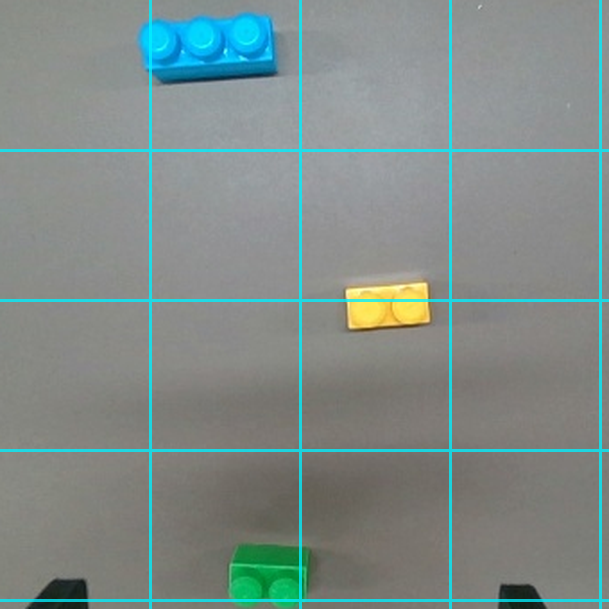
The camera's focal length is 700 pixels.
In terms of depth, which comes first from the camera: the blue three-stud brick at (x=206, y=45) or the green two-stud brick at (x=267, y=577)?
the blue three-stud brick
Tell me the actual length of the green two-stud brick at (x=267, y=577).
approximately 2.6 inches
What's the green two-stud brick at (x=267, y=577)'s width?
approximately 1.7 inches
